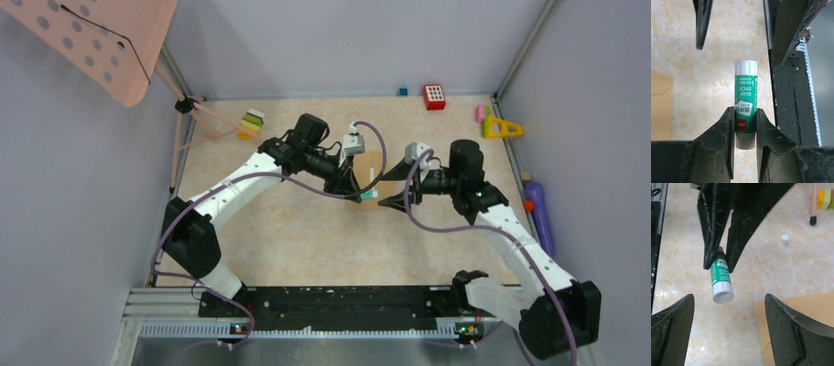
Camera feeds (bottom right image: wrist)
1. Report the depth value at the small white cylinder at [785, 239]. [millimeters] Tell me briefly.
Measured from the camera, the small white cylinder at [785, 239] is 473 mm away.
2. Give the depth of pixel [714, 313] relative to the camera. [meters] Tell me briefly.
Along the camera's viewing axis, pixel [714, 313] is 0.371 m out.
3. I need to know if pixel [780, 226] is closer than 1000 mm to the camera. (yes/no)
yes
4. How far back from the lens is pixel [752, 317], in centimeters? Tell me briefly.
From the lens, pixel [752, 317] is about 37.1 cm away.
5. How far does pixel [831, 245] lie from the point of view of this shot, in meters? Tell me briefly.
From the lens, pixel [831, 245] is about 0.494 m away.
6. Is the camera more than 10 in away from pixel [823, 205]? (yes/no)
yes
